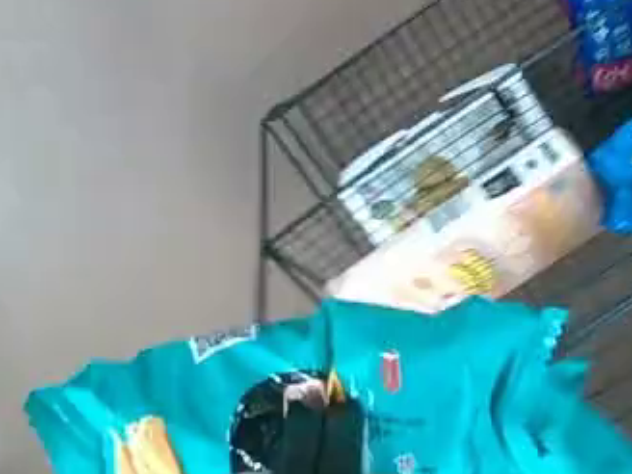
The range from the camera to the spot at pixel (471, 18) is 54.9 centimetres.
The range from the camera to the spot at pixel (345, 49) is 56.9 centimetres.
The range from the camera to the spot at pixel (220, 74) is 58.6 centimetres.
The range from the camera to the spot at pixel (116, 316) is 66.1 centimetres.
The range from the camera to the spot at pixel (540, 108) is 52.1 centimetres.
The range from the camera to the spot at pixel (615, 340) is 61.7 centimetres.
